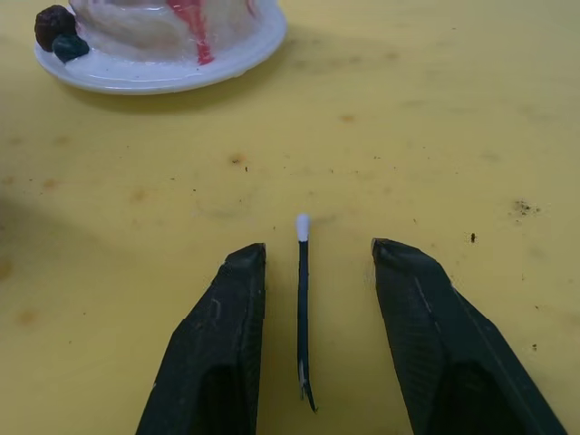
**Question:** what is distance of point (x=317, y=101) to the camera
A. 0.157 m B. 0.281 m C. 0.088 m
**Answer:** A

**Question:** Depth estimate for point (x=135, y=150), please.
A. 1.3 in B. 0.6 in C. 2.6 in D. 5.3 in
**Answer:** D

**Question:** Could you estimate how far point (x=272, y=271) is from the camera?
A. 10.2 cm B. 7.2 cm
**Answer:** A

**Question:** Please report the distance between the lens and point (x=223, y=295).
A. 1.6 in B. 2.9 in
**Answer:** B

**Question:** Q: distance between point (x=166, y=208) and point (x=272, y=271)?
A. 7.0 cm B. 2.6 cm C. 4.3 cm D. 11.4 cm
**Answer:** C

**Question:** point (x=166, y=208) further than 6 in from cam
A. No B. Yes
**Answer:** A

